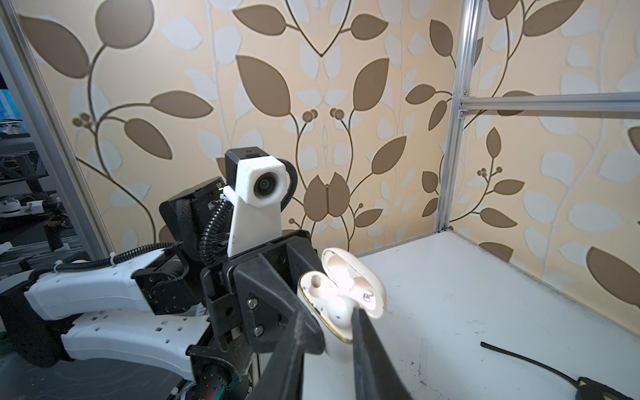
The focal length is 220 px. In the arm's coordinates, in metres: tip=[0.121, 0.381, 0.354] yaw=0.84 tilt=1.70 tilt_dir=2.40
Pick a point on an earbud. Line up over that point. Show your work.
Earbud: pixel (341, 306)
Going straight down, the gripper lands: below the image
Offset right in the image ≈ 0.008 m
Offset up in the image ≈ 0.030 m
Image right, in the arm's axes = (cos(yaw), sin(yaw)) = (cos(0.84), sin(0.84)) = (0.667, 0.745)
Image up, in the arm's axes = (-sin(yaw), cos(yaw)) = (-0.745, 0.667)
Move = offset right × image right + offset up × image up = 0.008 × (0.667, 0.745) + 0.030 × (-0.745, 0.667) = (-0.017, 0.026) m
Goal = tip + move = (0.121, 0.381) + (-0.017, 0.026) = (0.104, 0.407) m
Length of the move = √((-0.017)² + 0.026²) = 0.031 m
Lined up to begin with (within 0.02 m)? 0.031 ≥ 0.02, so no
